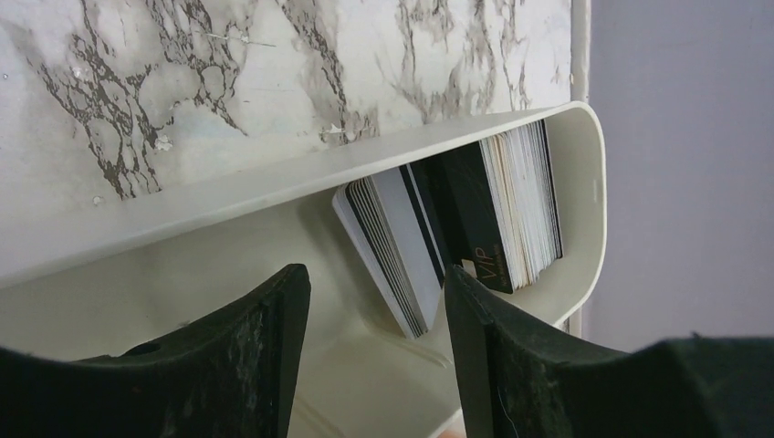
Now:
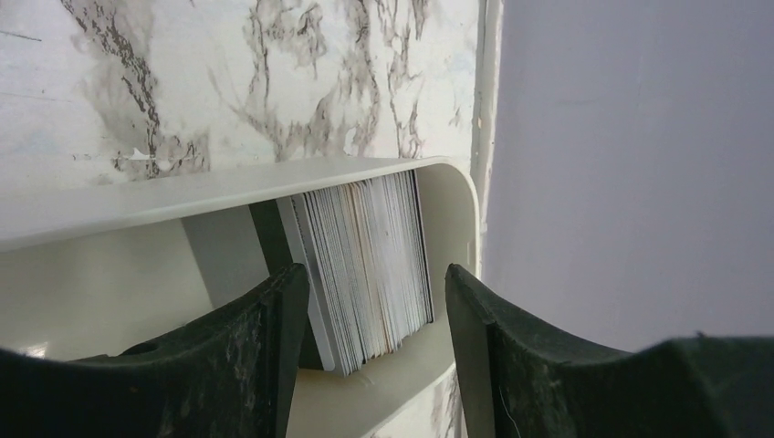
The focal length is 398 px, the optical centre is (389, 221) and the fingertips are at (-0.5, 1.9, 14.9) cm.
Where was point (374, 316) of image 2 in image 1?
[517, 250]
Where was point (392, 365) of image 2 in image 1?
[534, 295]
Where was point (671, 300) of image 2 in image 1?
out of view
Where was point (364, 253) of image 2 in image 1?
[508, 194]
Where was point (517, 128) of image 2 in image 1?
[613, 79]
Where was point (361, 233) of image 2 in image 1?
[506, 177]
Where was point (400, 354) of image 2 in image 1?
[538, 286]
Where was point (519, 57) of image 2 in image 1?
[611, 8]
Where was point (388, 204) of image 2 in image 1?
[524, 152]
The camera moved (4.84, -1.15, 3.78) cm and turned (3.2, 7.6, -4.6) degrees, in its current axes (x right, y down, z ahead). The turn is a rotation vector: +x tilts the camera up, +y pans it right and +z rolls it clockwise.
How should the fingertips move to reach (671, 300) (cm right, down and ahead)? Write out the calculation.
Match in image 1: out of view, so can't triangulate
Depth by eye ≈ 26.5 cm
Right of the camera ≈ 19.1 cm
Down from the camera ≈ 5.4 cm
From the fingertips = (right, down, depth) - fingertips = (19.1, 5.4, 26.5) - (-0.5, 1.9, 14.9) = (19.6, 3.5, 11.6) cm
Would closing now pinch that exact spot? no
